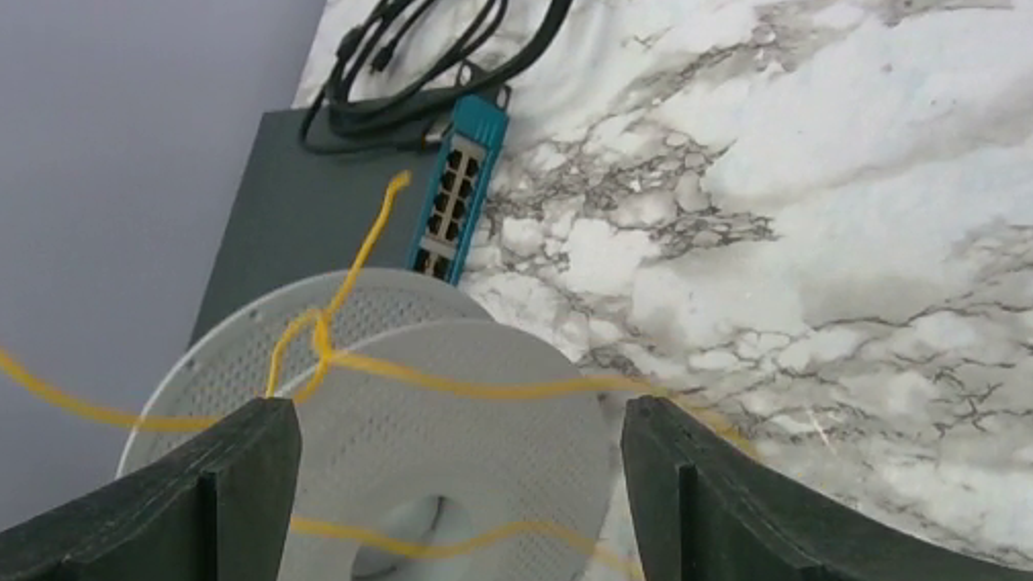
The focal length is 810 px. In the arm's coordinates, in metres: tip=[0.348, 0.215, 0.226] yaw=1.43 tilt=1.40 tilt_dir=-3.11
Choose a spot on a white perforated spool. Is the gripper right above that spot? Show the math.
White perforated spool: at (221, 371)
Where the gripper would land: (910, 547)
Offset right in the image ≈ -0.172 m
Offset up in the image ≈ 0.069 m
Image right, in the arm's axes = (cos(yaw), sin(yaw)) = (cos(1.43), sin(1.43)) = (0.140, 0.990)
Image up, in the arm's axes = (-sin(yaw), cos(yaw)) = (-0.990, 0.140)
Move = offset right × image right + offset up × image up = -0.172 × (0.140, 0.990) + 0.069 × (-0.990, 0.140) = (-0.092, -0.161) m
New position = tip + move = (0.348, 0.215) + (-0.092, -0.161) = (0.256, 0.054) m
Distance to move = √((-0.092)² + (-0.161)²) = 0.185 m
Lined up (within 0.02 m)? 0.185 ≥ 0.02, so no
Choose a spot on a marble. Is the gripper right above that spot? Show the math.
Marble: at (817, 187)
Where the gripper would land: (910, 547)
Offset right in the image ≈ -0.002 m
Offset up in the image ≈ 0.151 m
Image right, in the arm's axes = (cos(yaw), sin(yaw)) = (cos(1.43), sin(1.43)) = (0.140, 0.990)
Image up, in the arm's axes = (-sin(yaw), cos(yaw)) = (-0.990, 0.140)
Move = offset right × image right + offset up × image up = -0.002 × (0.140, 0.990) + 0.151 × (-0.990, 0.140) = (-0.150, 0.019) m
New position = tip + move = (0.348, 0.215) + (-0.150, 0.019) = (0.198, 0.234) m
Distance to move = √((-0.150)² + 0.019²) = 0.151 m
Lined up (within 0.02 m)? 0.151 ≥ 0.02, so no
